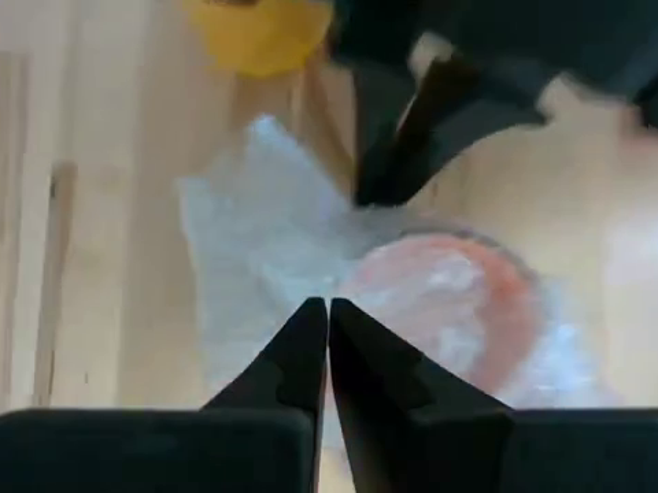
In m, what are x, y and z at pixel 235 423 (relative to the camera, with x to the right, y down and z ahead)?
(-0.007, 0.014, 0.034)

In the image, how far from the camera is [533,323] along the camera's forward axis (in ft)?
0.852

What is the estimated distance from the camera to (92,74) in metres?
0.229

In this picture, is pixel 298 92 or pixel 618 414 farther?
pixel 298 92

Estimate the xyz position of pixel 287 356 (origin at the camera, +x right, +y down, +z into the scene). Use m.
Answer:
(-0.007, 0.018, 0.073)

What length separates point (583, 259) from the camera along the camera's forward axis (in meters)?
0.262

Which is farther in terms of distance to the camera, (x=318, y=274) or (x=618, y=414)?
(x=318, y=274)

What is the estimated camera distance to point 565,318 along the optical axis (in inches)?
10.24

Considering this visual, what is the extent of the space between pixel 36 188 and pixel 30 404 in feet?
0.383

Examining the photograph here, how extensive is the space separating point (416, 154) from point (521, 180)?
0.425 feet

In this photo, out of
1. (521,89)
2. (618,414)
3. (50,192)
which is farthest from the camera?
(50,192)

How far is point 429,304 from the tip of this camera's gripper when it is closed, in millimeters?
155

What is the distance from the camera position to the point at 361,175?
0.167 meters

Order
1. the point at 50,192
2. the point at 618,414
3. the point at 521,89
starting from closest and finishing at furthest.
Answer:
the point at 618,414 < the point at 521,89 < the point at 50,192

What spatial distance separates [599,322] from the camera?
263 millimetres

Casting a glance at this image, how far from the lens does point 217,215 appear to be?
0.238 metres

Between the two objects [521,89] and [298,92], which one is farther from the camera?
[298,92]

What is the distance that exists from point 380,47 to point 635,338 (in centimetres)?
23.8

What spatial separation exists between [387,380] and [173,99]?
215 millimetres

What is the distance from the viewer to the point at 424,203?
0.250m

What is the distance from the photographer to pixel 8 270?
0.735 ft

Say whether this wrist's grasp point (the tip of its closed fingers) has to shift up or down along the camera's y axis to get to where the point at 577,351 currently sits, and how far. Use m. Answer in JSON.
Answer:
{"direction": "down", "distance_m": 0.041}

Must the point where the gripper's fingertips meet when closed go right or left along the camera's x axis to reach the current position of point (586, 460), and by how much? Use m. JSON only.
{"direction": "right", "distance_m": 0.019}

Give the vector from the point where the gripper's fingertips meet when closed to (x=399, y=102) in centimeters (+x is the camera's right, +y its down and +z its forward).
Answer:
(1.9, -6.4, 3.2)

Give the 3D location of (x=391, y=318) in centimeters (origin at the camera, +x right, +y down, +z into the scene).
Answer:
(3.4, 4.0, 25.0)

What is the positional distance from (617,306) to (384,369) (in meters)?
0.249

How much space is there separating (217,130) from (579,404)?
25.5 cm
